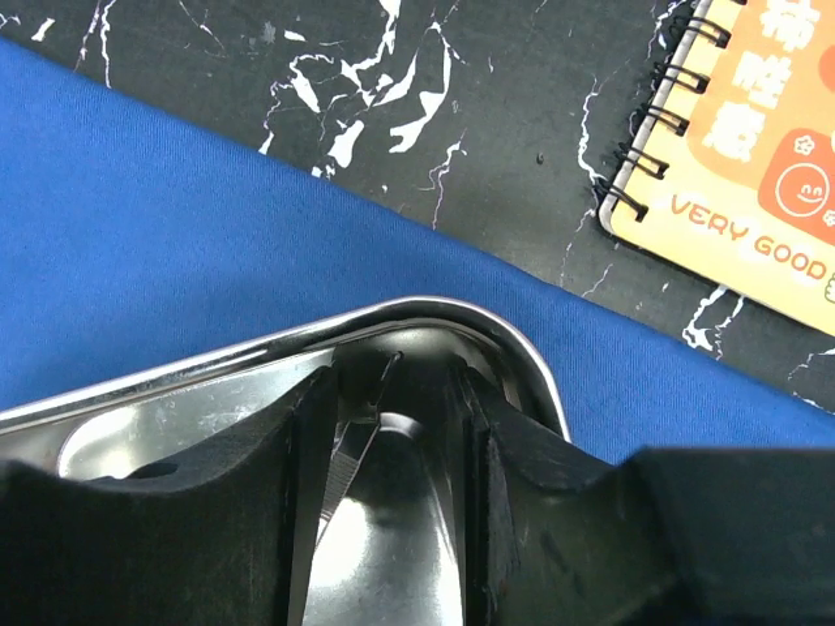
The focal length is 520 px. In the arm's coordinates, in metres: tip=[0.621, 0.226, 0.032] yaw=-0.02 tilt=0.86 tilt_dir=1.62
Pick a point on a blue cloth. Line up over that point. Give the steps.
Blue cloth: at (161, 244)
Going straight down, the gripper lands at: (391, 374)
Offset right in the picture ≈ -0.069 m
Offset up in the picture ≈ 0.039 m
Picture right, in the arm's axes = (cos(yaw), sin(yaw)) = (cos(-0.02), sin(-0.02)) = (1.000, -0.020)
Picture up, in the arm's axes = (-sin(yaw), cos(yaw)) = (0.020, 1.000)
Move = offset right × picture right + offset up × picture up = -0.069 × (1.000, -0.020) + 0.039 × (0.020, 1.000) = (-0.068, 0.040) m
New position = tip + move = (0.621, 0.226) + (-0.068, 0.040) = (0.553, 0.266) m
Distance to move = √((-0.068)² + 0.040²) = 0.079 m
Lined up before the move (within 0.02 m)? 0.079 ≥ 0.02, so no
